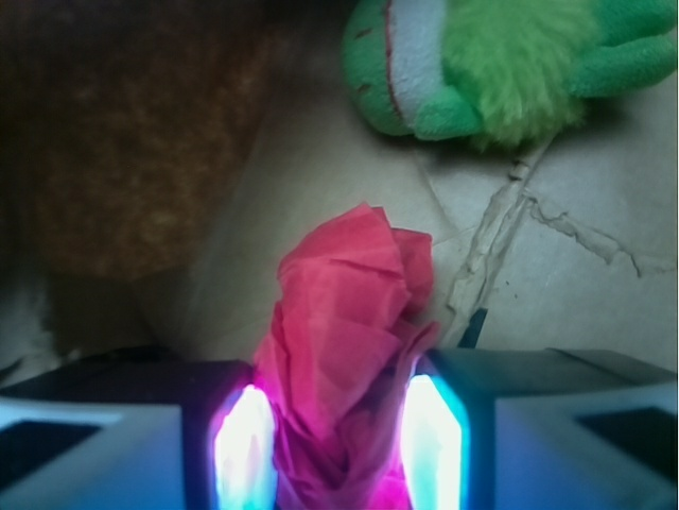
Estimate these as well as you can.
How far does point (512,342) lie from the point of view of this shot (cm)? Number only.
9.0

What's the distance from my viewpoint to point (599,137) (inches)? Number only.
3.4

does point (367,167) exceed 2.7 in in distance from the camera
yep

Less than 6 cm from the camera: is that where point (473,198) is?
nope

